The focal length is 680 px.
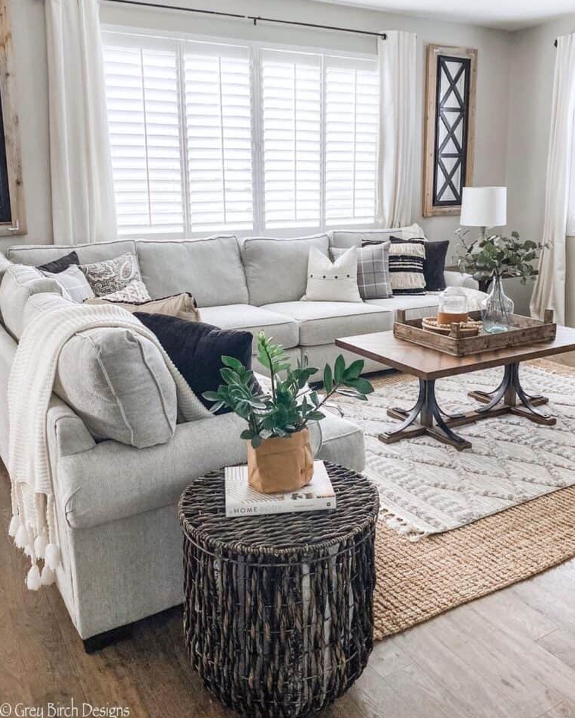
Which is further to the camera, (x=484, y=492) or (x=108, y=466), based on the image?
(x=484, y=492)

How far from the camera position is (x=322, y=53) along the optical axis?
5.10m

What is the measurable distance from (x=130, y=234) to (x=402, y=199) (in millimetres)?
2316

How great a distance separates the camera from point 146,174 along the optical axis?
182 inches

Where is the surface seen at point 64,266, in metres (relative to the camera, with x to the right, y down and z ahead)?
(-1.26, -0.53, 3.85)

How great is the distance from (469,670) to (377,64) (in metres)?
4.77

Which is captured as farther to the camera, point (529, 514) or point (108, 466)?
point (529, 514)

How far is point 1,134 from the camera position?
4093 mm

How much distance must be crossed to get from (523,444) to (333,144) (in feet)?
9.83

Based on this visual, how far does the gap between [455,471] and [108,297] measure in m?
2.03

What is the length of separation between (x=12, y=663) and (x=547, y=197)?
5.40 m

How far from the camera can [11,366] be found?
239cm

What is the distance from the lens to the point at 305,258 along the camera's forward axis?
487 centimetres

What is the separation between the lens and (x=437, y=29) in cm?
563

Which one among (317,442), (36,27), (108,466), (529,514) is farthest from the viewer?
(36,27)

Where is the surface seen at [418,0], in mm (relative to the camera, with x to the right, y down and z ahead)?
(975, -2680, 5008)

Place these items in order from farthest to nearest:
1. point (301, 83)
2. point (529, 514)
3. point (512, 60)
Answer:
point (512, 60), point (301, 83), point (529, 514)

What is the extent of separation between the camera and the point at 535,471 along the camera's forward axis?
303 cm

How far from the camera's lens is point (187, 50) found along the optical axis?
181 inches

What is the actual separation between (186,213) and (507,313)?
240 centimetres

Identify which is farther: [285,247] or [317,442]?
[285,247]

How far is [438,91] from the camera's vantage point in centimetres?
572

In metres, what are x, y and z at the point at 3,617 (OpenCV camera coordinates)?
(-0.85, 0.78, 2.07)
